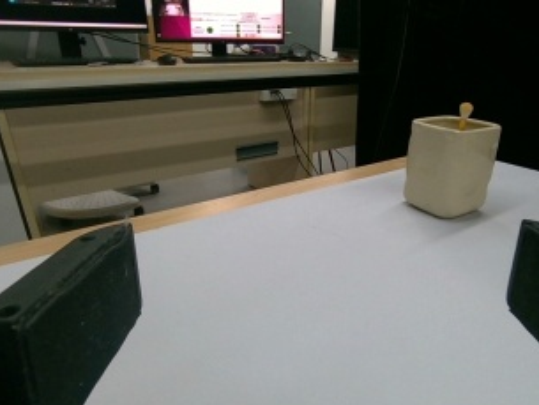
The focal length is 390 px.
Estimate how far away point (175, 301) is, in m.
0.315
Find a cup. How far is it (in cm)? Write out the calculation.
Pixel: (449, 152)
Opposite edges: (406, 160), (490, 173)
Size in pixels = sqrt((490 - 406)^2 + (173 - 160)^2) = 85 px
Real size: about 9.7 cm
Distance = focal length * real size / size in pixels = 390 * 9.7 / 85 = 44.5 cm
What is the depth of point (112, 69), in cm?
125.0
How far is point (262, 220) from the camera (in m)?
0.463
